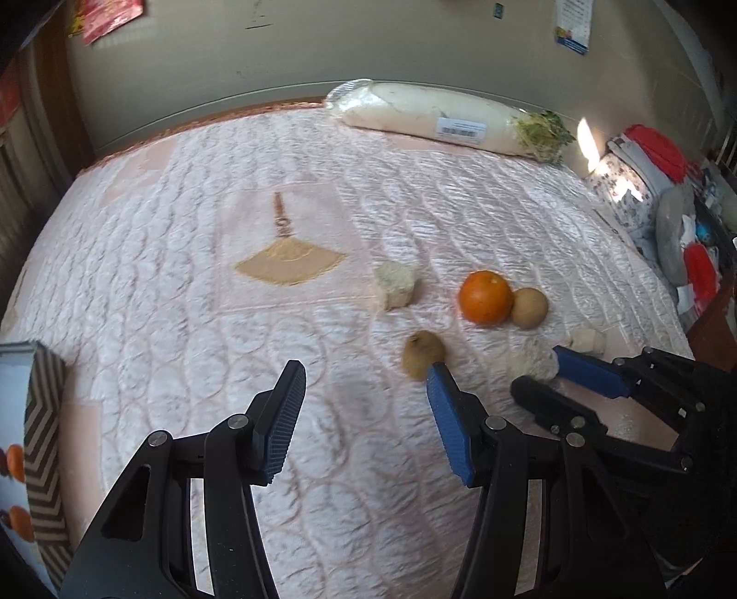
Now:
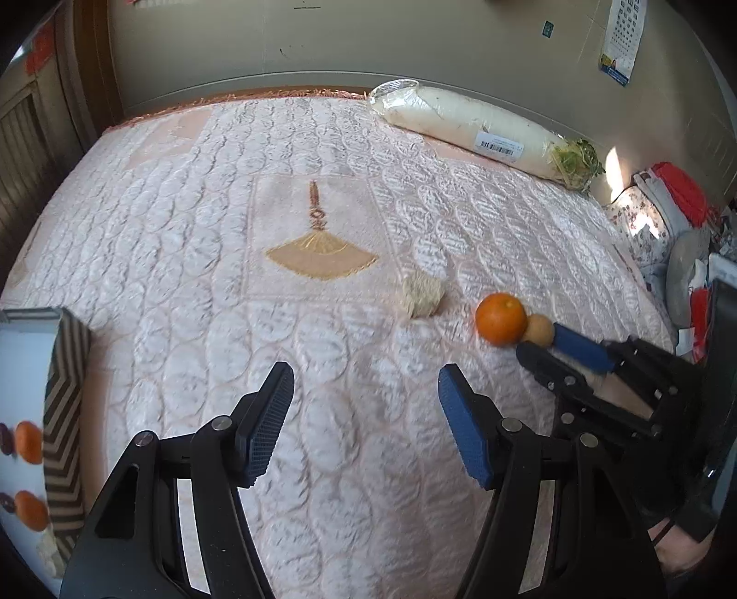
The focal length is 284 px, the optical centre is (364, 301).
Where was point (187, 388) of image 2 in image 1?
[171, 408]
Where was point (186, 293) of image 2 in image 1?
[162, 316]
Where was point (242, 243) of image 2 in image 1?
[211, 261]
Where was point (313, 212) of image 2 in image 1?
[279, 221]
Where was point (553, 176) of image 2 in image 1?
[521, 151]
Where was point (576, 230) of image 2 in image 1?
[553, 200]
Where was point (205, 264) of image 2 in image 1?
[178, 286]
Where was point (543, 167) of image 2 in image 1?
[509, 143]
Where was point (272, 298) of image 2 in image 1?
[244, 309]
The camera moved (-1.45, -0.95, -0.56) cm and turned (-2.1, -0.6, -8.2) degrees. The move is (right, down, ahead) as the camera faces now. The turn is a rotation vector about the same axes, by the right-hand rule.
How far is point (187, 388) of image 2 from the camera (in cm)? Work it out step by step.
Same point in image 1: (171, 408)
Lens distortion: too large to triangulate
Estimated depth ≈ 13.2 cm
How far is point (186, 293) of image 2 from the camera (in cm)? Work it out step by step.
Same point in image 1: (162, 316)
Lens distortion: too large to triangulate
Estimated depth ≈ 16.1 cm
